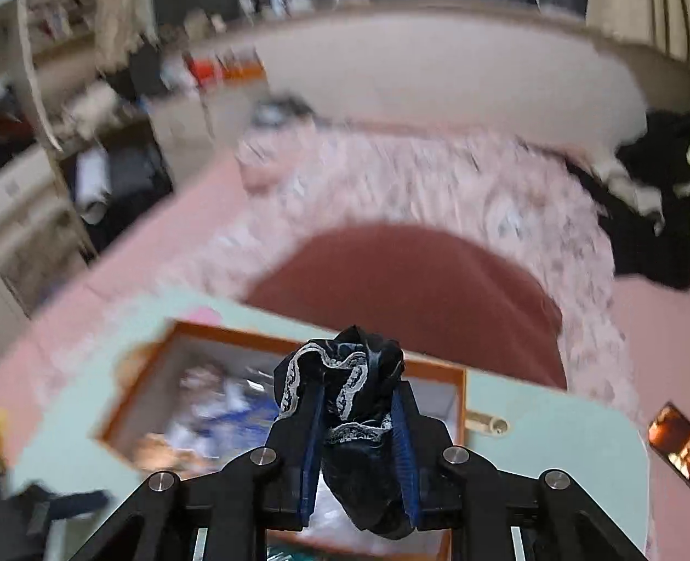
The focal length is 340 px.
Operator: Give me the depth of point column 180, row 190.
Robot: 58.7 in
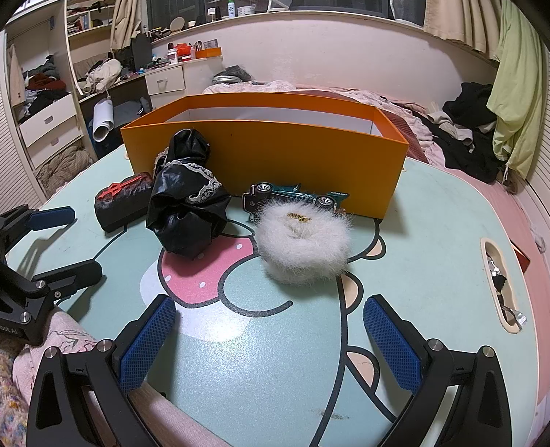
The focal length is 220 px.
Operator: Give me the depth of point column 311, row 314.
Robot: 4.4 in
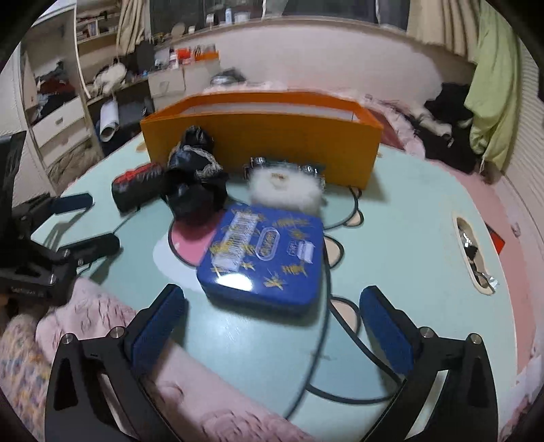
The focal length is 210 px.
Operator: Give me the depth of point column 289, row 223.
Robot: 4.9 in
